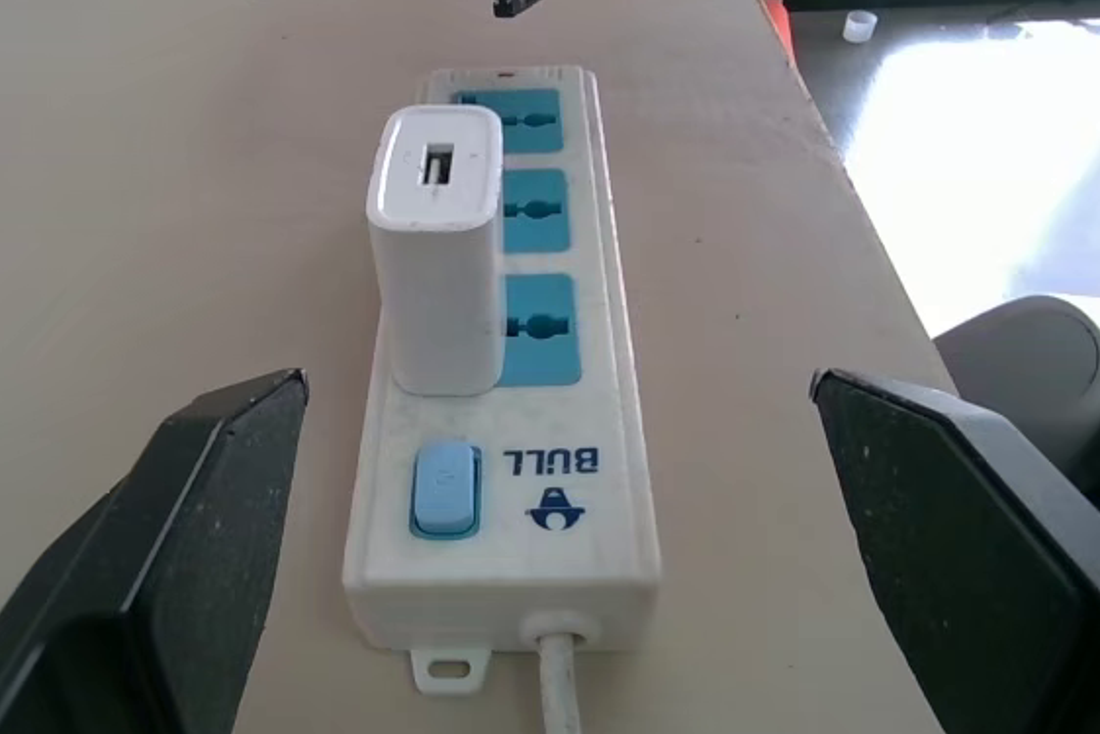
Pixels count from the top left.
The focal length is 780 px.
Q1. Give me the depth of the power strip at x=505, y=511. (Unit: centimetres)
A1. 14.1

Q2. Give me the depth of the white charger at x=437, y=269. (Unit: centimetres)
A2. 13.2

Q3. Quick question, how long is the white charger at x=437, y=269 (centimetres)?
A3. 5.7

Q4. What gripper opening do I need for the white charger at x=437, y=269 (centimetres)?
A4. 2.2

